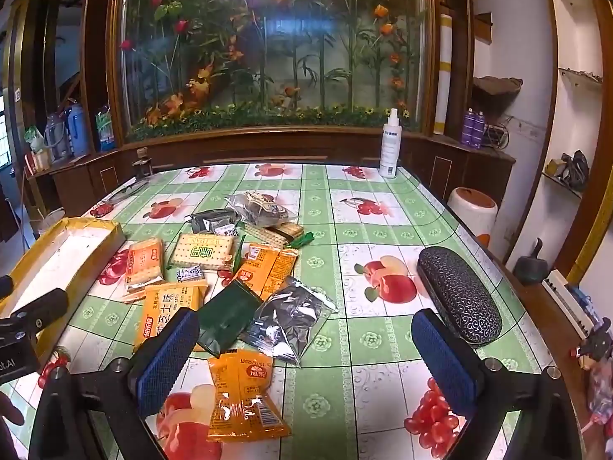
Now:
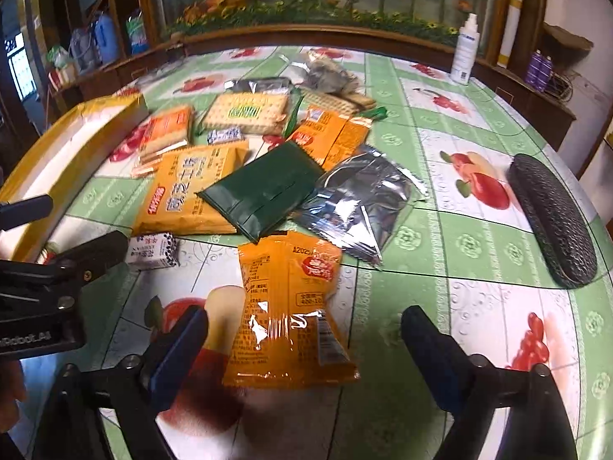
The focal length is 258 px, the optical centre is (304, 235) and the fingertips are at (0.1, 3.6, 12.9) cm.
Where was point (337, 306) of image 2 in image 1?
[273, 392]
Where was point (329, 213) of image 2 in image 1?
[263, 335]
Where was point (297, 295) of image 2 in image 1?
[244, 388]
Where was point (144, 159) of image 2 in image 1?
[130, 289]
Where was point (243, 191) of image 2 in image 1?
[207, 324]
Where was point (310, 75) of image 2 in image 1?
[249, 214]
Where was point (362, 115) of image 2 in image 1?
[291, 245]
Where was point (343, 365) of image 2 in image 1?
[277, 426]
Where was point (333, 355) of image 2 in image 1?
[270, 421]
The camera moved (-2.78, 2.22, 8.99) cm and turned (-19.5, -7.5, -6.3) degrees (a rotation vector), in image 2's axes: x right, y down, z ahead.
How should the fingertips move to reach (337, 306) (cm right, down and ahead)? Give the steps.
Match in image 1: (273, 392)
Lens distortion: too large to triangulate
Depth ≈ 13.9 cm
Right of the camera = (x - centre x) · depth / focal length = (337 - 304) · 13.9 / 258 = 1.8 cm
Down from the camera = (y - centre y) · depth / focal length = (306 - 235) · 13.9 / 258 = 3.8 cm
Offset = (right, down, depth) - fingertips = (1.8, 3.8, 13.9) - (0.1, 3.6, 12.9) = (1.7, 0.2, 1.0) cm
Would the fingertips close on that exact spot? maybe
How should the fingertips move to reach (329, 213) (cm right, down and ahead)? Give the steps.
Match in image 1: (263, 335)
Lens distortion: too large to triangulate
Depth ≈ 15.5 cm
Right of the camera = (x - centre x) · depth / focal length = (329 - 304) · 15.5 / 258 = 1.5 cm
Down from the camera = (y - centre y) · depth / focal length = (213 - 235) · 15.5 / 258 = -1.3 cm
Offset = (right, down, depth) - fingertips = (1.5, -1.3, 15.5) - (0.1, 3.6, 12.9) = (1.4, -4.9, 2.6) cm
Would the fingertips close on that exact spot? no
